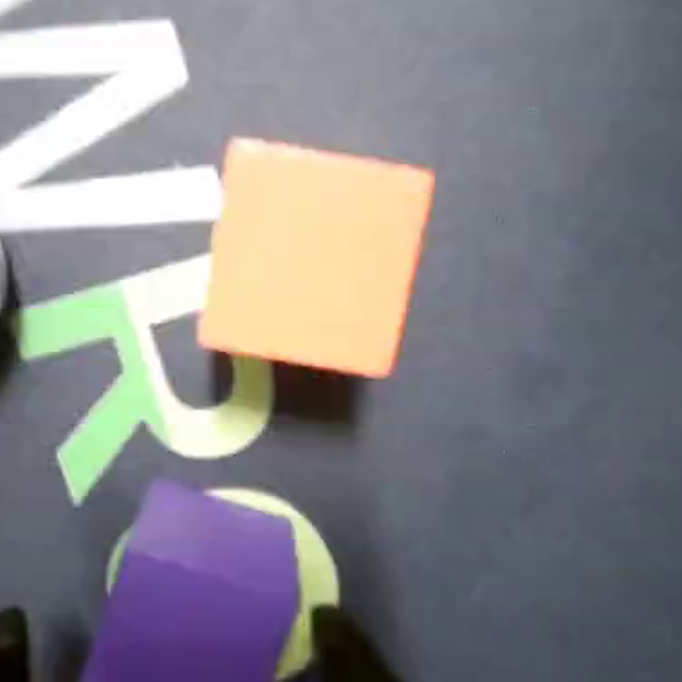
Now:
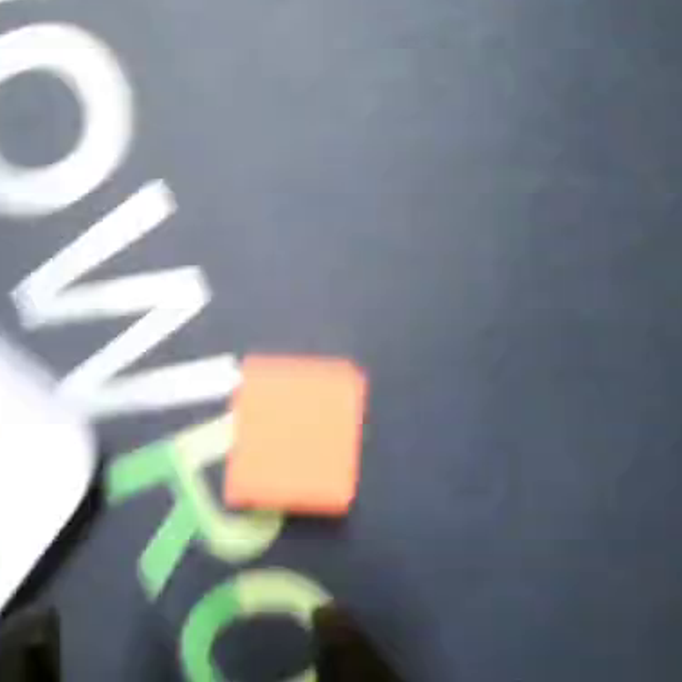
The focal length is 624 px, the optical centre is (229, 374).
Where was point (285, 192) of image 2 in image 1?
out of view
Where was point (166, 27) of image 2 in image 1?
out of view
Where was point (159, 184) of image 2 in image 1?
out of view
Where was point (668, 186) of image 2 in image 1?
out of view
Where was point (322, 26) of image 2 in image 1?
out of view
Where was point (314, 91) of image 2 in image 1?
out of view
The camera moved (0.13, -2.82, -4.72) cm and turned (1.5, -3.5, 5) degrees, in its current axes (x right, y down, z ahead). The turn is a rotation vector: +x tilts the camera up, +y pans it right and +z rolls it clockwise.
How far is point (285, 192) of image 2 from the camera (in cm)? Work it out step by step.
Match in image 1: out of view, so can't triangulate
Depth by eye ~ 14.0 cm
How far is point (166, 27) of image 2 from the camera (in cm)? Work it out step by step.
Match in image 1: out of view, so can't triangulate
Depth by eye ~ 13.6 cm
